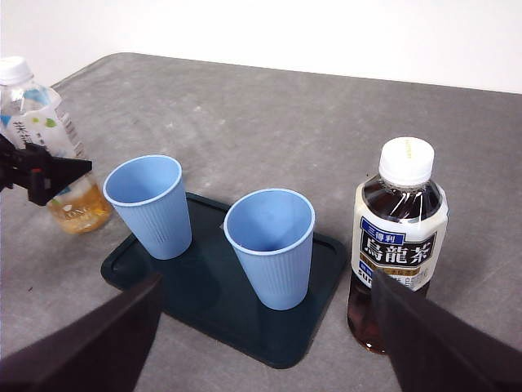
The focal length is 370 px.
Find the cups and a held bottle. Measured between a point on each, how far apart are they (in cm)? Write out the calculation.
Cups: at (152, 204), depth ≈ 37.1 cm
Held bottle: at (49, 138), depth ≈ 38.3 cm
Difference in the image plane ≈ 12.9 cm
Depth difference = 38.3 − 37.1 = 1.2 cm
Distance = √(difference in the image plane² + depth difference²) = √(12.9² + 1.2²) = 13.0 cm
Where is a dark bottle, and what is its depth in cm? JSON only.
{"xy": [400, 244], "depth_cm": 24.0}
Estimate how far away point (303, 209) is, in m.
0.343
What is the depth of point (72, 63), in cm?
105.2
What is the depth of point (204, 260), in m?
0.436
